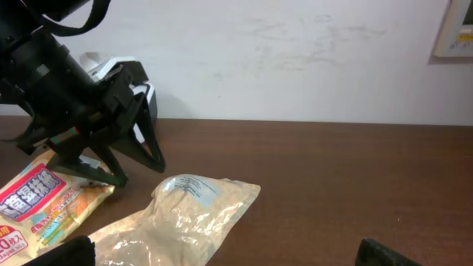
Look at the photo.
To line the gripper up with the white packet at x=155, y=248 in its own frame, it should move 7.2 cm left and 14.1 cm down.
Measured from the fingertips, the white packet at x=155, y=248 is 21.6 cm away.
